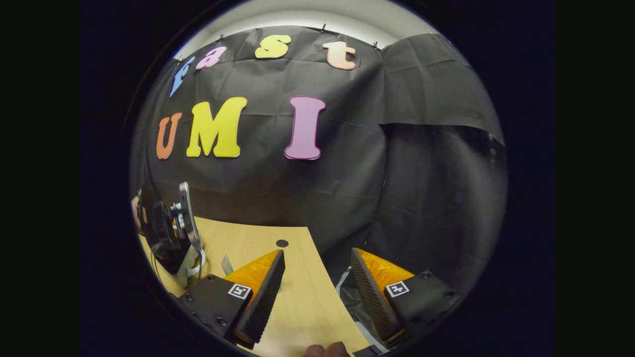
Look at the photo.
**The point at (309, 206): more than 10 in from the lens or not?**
Yep.

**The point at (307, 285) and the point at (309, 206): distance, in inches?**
About 17.8 in apart.

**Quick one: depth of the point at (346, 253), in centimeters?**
Close to 97.0 cm.

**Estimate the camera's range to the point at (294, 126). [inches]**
The camera is 26.8 in from the point at (294, 126).

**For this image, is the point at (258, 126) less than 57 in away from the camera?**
Yep.

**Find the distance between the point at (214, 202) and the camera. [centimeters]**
About 71.0 cm from the camera.

